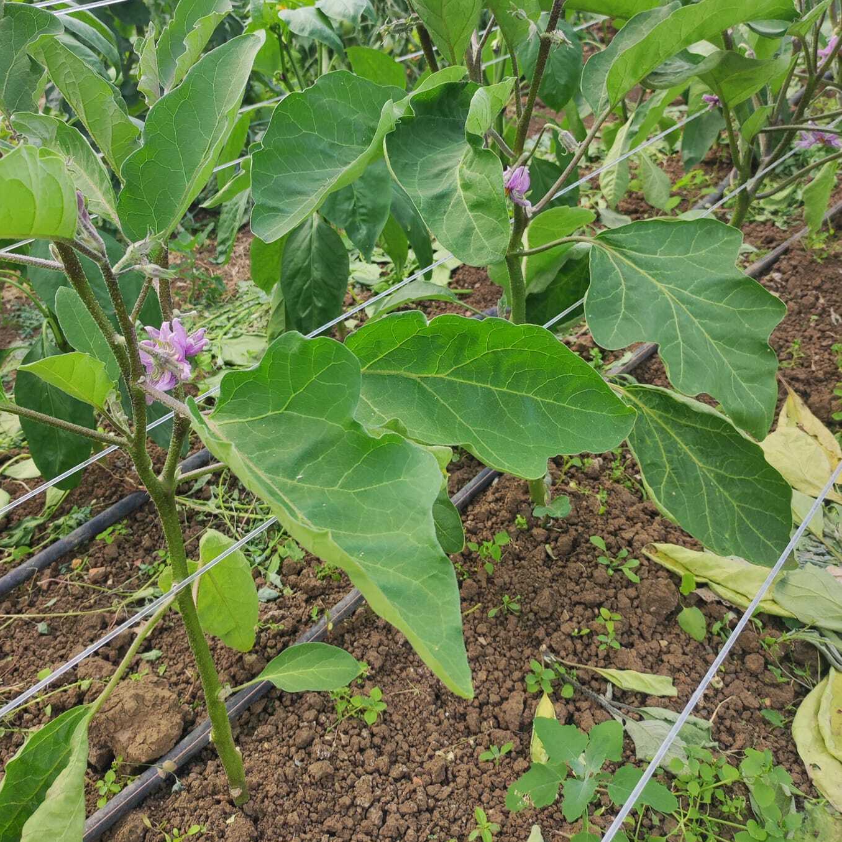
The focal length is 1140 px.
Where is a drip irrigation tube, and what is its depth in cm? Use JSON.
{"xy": [243, 696], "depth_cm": 81.2}
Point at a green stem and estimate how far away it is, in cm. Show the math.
Position in the image: (202, 650)
Edge pixels: (159, 489), (240, 805)
Apparent size = sqrt((240 - 159)^2 + (805 - 489)^2) = 326 px
Real size: about 19.9 cm
Distance = focal length * real size / apparent size = 1140 * 19.9 / 326 = 69.6 cm
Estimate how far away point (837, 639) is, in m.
0.838
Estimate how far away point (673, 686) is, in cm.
80.8
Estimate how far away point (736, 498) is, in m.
0.765
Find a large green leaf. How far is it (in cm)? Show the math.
Position in the image: (343, 488)
Edge pixels: (256, 368), (470, 694)
Apparent size = sqrt((470 - 256)^2 + (694 - 368)^2) = 390 px
Real size: about 18.5 cm
Distance = focal length * real size / apparent size = 1140 * 18.5 / 390 = 54.1 cm
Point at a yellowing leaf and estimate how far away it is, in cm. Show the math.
Position in the image: (719, 575)
Edge pixels: (652, 545), (793, 615)
Apparent size = sqrt((793 - 652)^2 + (615 - 545)^2) = 157 px
Real size: about 12.2 cm
Distance = focal length * real size / apparent size = 1140 * 12.2 / 157 = 88.6 cm
